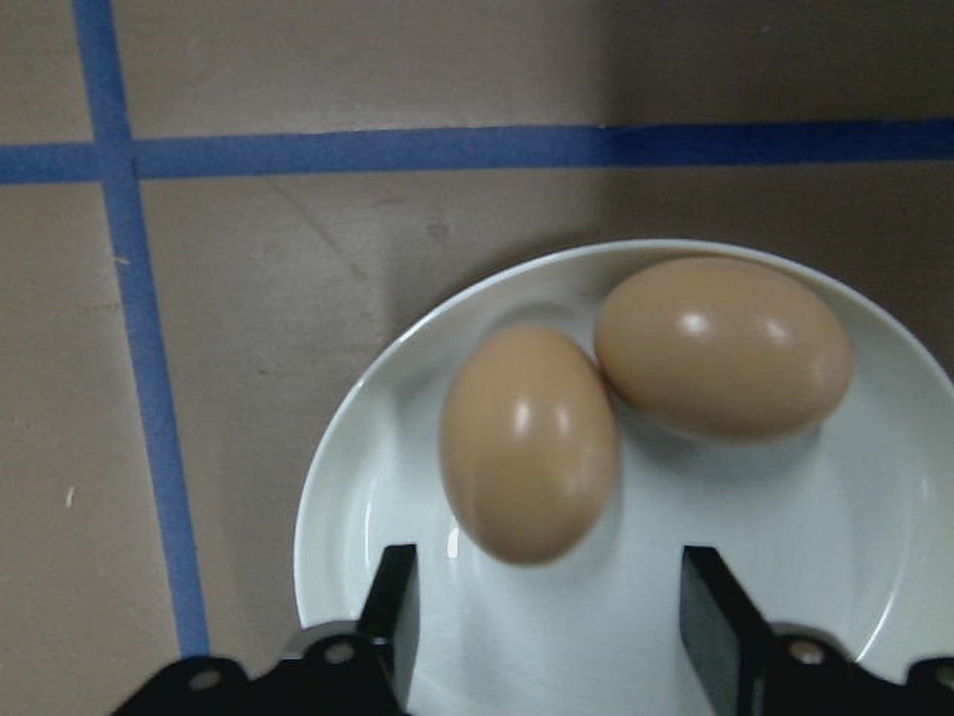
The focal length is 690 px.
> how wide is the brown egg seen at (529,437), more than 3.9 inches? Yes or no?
no
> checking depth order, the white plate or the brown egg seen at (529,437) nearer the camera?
the brown egg
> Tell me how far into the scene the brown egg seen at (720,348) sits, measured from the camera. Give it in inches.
~5.9 inches
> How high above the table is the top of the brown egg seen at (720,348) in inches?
~1.4 inches
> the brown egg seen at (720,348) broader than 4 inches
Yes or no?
no
